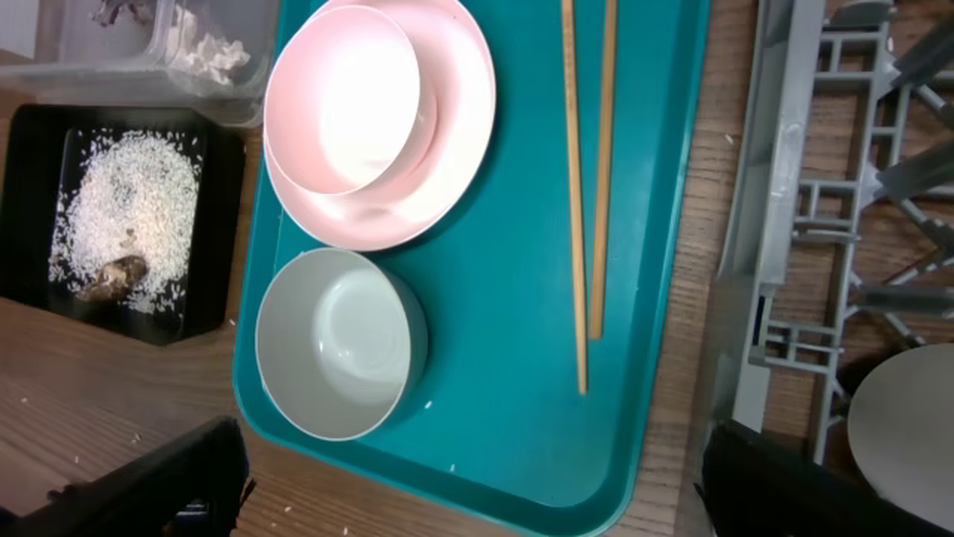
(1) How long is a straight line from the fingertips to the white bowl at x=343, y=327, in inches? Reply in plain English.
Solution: 10.7 inches, roughly.
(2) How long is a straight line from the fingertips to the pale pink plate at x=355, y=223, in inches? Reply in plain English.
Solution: 10.6 inches, roughly.
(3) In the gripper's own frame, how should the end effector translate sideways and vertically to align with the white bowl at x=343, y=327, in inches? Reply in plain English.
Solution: To center the white bowl at x=343, y=327 on the tool axis, the gripper moves 3.7 inches left and 4.5 inches down.
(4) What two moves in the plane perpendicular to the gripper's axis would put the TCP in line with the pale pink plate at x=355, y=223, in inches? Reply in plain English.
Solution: Move the gripper 3.3 inches left and 1.7 inches down.
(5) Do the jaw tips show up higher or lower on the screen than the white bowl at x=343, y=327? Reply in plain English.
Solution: The jaw tips are lower in the picture.
